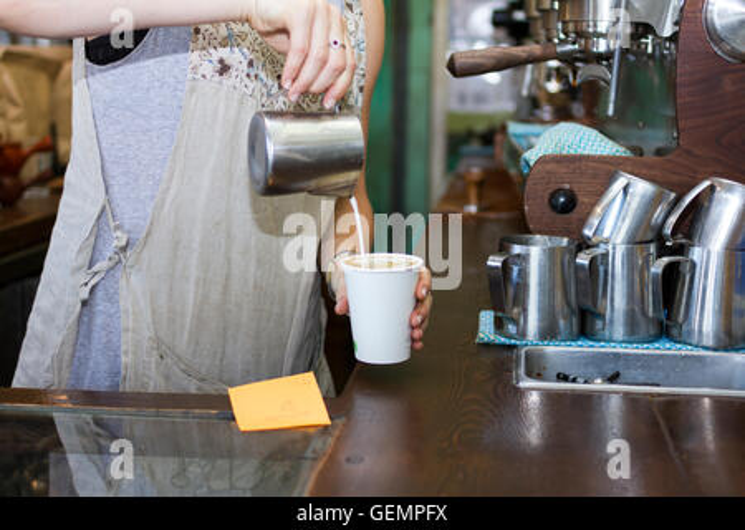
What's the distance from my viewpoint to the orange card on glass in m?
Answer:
Roughly 1.25 meters
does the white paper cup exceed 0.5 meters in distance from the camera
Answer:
Yep
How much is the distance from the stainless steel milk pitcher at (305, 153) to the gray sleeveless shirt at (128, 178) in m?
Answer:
Roughly 0.35 meters
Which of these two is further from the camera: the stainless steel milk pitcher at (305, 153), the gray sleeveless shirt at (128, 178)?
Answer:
The gray sleeveless shirt
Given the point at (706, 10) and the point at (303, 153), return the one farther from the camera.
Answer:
The point at (706, 10)
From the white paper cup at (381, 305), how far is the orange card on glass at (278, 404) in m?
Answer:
Roughly 0.14 meters
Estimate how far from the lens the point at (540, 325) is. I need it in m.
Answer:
Roughly 1.50 meters
